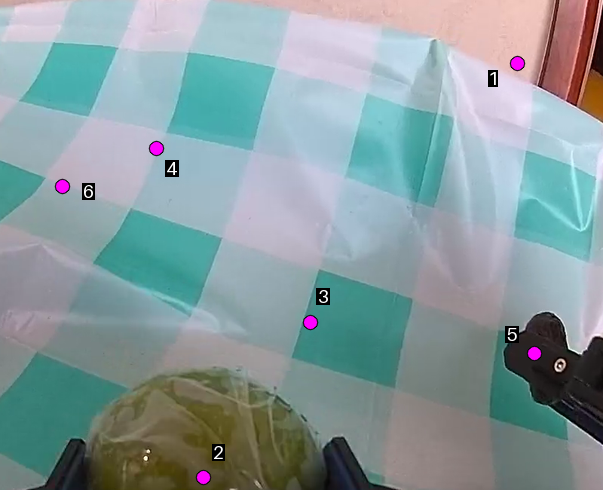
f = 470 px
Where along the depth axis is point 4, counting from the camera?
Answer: The depth is 276 mm.
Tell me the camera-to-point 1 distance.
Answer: Estimated at 561 mm.
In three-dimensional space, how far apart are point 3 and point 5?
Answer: Roughly 120 mm in a straight line.
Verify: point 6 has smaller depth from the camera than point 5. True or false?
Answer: false
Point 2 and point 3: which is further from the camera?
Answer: Point 3, it's more distant.
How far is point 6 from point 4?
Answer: Just about 62 mm.
